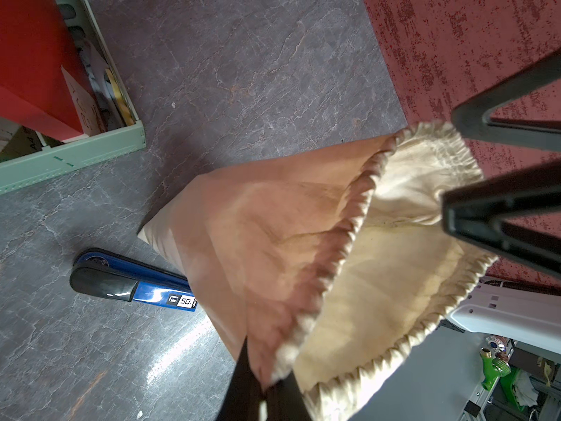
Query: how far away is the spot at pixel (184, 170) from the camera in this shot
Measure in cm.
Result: 33.2 cm
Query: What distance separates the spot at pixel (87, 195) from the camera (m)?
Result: 0.277 m
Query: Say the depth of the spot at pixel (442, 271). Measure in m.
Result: 0.139 m
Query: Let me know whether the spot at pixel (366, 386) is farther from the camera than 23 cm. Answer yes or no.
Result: no
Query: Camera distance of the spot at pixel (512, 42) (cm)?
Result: 43.5 cm
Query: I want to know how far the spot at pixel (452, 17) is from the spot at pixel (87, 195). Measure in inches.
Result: 26.7 in
